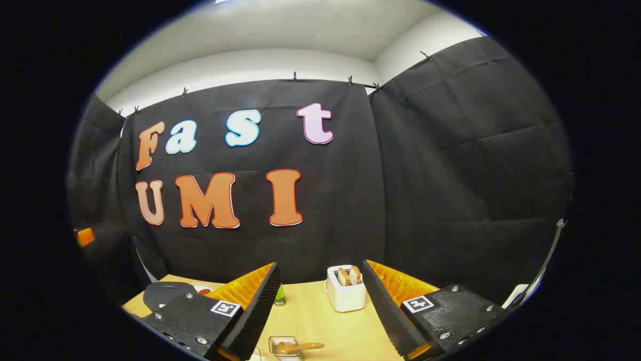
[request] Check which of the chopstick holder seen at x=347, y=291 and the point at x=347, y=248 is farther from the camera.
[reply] the point at x=347, y=248
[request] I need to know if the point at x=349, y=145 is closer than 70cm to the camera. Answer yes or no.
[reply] no
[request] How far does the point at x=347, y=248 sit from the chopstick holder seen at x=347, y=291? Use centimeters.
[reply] 42.8cm
